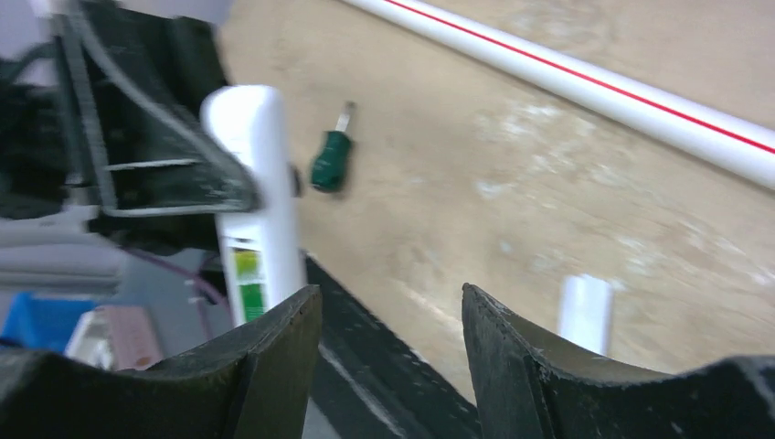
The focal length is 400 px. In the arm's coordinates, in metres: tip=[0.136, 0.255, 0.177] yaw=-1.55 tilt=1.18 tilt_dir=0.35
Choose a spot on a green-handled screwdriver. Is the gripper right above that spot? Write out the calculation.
Green-handled screwdriver: at (329, 165)
Spot straight below the gripper: (534, 310)
Offset right in the picture ~ -0.169 m
Offset up in the picture ~ 0.138 m
Picture right, in the arm's axes = (cos(yaw), sin(yaw)) = (cos(-1.55), sin(-1.55)) = (0.021, -1.000)
Picture up, in the arm's axes = (-sin(yaw), cos(yaw)) = (1.000, 0.021)
Move = offset right * picture right + offset up * picture up = -0.169 * (0.021, -1.000) + 0.138 * (1.000, 0.021) = (0.134, 0.172) m
New position = tip + move = (0.136, 0.255) + (0.134, 0.172) = (0.270, 0.427) m
Length of the move = sqrt(0.134**2 + 0.172**2) = 0.218 m
Lined up (within 0.02 m)? 0.218 >= 0.02, so no
